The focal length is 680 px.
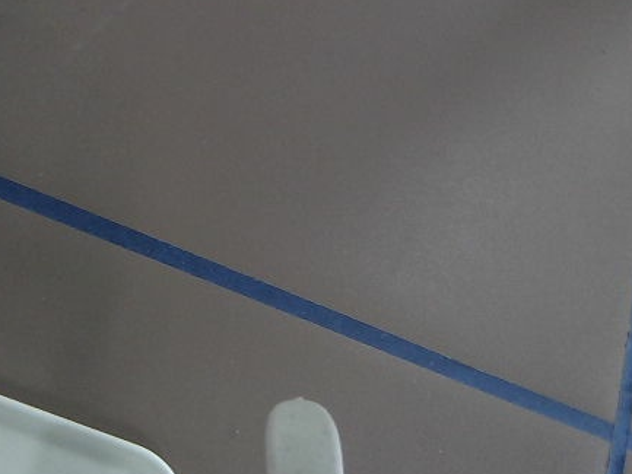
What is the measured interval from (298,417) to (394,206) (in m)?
0.218

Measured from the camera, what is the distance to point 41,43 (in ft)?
1.071

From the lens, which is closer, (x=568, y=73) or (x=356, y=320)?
(x=356, y=320)

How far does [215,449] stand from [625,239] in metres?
0.264

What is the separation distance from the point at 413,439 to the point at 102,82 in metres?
0.233

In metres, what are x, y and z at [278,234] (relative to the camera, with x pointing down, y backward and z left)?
(-0.001, -0.339, 0.019)

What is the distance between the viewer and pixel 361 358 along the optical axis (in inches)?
13.22

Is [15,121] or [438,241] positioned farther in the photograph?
[438,241]

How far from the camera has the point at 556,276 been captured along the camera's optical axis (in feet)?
1.262

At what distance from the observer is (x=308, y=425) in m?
0.158

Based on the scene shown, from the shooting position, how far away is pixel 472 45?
1.341 ft

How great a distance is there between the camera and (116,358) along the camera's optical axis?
0.979 ft

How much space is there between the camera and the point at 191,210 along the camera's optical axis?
1.077 feet

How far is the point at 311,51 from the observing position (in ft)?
1.226

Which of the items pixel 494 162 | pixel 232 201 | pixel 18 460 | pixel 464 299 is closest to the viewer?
pixel 18 460

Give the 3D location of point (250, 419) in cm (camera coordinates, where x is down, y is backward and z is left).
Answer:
(8.5, -31.0, 3.0)

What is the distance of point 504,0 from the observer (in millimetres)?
426

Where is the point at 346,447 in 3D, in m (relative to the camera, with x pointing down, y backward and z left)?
(0.100, -0.321, -0.015)

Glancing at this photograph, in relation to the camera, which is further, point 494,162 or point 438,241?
point 494,162

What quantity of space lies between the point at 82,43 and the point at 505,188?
9.38 inches

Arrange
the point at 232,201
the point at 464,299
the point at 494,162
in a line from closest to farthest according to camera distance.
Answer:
the point at 232,201 → the point at 464,299 → the point at 494,162

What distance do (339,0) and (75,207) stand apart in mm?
189

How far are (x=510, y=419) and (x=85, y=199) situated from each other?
23.9cm
